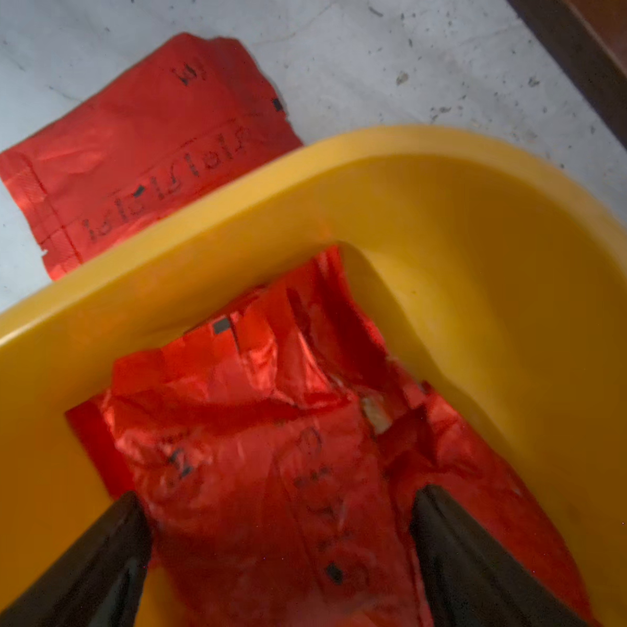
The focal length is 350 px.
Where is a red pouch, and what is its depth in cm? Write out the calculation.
Location: (186, 123)
Edges: (21, 209), (263, 77)
Size in the image = √((263 − 21)² + (209 − 77)²) = 276 px
Physical size ≈ 10.2 cm
Depth = focal length × physical size / size in the image = 350 × 10.2 / 276 = 12.9 cm
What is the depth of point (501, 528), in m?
0.10
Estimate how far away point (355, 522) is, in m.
0.08
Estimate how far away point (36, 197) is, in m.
0.13
